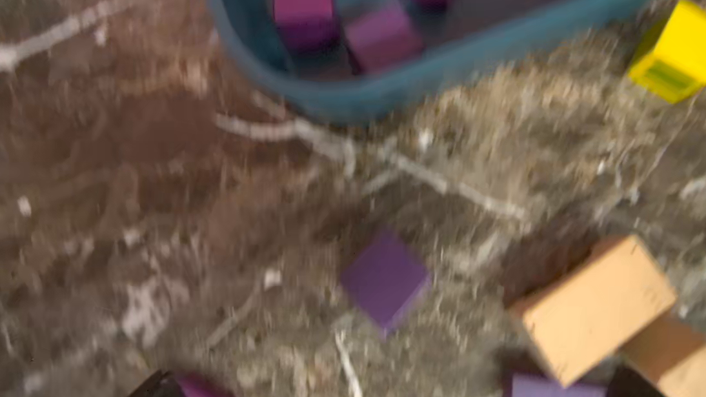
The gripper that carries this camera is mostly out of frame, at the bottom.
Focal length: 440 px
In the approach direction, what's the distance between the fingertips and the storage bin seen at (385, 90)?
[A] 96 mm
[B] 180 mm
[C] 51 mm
A
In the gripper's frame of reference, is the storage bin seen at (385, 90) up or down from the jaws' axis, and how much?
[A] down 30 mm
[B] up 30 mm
B
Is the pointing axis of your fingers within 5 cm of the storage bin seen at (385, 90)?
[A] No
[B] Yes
B
